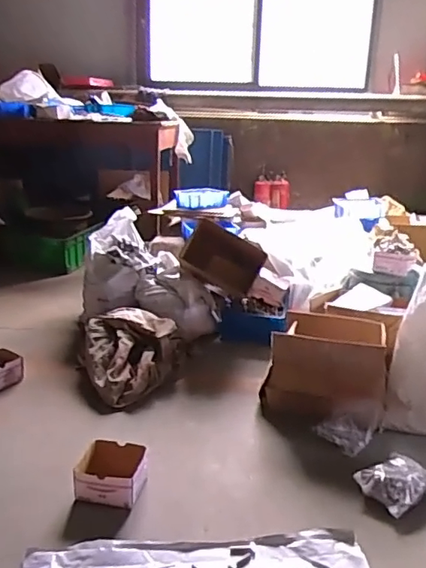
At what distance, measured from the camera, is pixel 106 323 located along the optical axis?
208.2 centimetres

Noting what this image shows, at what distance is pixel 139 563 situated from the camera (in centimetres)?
115.1

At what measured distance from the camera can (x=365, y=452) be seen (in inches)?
63.07

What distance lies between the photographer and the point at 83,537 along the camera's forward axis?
1.227 m

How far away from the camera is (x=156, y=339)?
1.988m

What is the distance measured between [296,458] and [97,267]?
49.30 inches

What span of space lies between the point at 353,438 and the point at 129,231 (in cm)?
156.5

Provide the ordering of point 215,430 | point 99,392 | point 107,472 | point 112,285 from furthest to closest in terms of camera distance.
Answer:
point 112,285 > point 99,392 > point 215,430 > point 107,472

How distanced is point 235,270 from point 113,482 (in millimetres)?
1310

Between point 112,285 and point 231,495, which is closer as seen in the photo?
point 231,495

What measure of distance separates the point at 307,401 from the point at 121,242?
1.150 m

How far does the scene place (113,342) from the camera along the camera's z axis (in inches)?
79.06

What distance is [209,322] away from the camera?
2446 millimetres

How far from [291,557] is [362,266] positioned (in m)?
1.607

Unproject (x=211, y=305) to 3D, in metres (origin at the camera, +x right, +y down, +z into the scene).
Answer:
(-0.007, 0.098, 2.457)

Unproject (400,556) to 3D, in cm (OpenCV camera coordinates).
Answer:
(41.8, 60.9, 121.2)

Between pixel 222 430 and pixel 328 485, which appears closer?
pixel 328 485

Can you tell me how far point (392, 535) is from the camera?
1268 millimetres

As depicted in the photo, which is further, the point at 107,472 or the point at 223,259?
the point at 223,259

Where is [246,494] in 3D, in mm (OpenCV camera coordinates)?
(85, 545, 1394)

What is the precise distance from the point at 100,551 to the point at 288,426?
2.572 ft

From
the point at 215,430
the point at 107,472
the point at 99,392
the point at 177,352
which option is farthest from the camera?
the point at 177,352

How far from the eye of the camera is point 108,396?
6.037 ft
